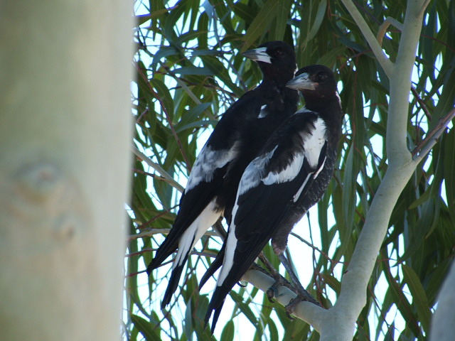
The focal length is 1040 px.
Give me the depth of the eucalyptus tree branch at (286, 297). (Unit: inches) 52.8 inches
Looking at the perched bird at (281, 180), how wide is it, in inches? 4.3 inches
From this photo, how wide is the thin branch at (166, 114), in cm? 0.4 centimeters
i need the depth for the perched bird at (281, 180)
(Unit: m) 1.468 meters
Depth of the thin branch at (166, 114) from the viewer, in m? 1.411 meters
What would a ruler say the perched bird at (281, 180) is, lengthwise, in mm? 392 millimeters
